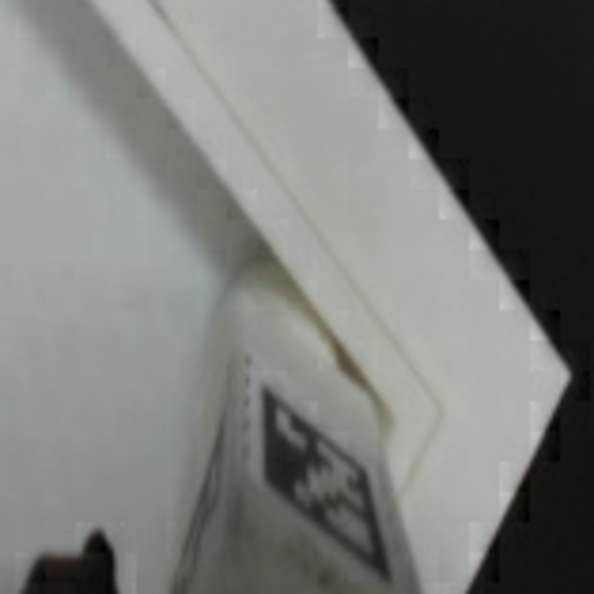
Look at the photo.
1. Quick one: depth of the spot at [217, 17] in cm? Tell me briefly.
Close to 11.0 cm.
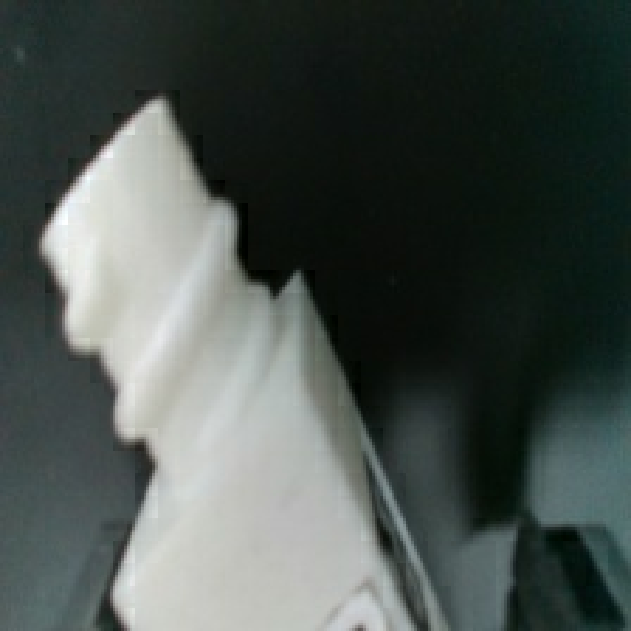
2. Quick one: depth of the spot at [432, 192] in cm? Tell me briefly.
Close to 8.3 cm.
